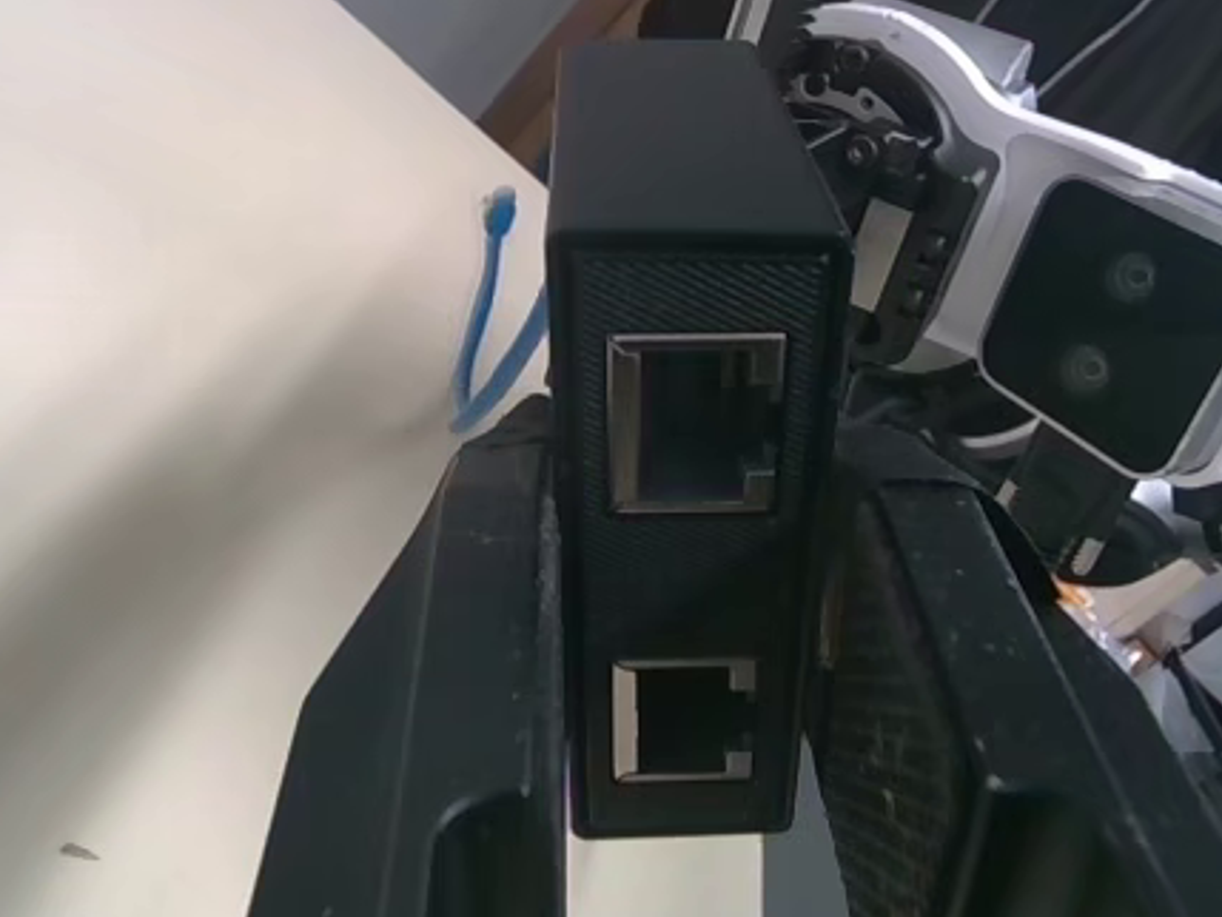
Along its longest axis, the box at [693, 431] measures 7 cm.
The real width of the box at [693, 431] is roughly 2 cm.
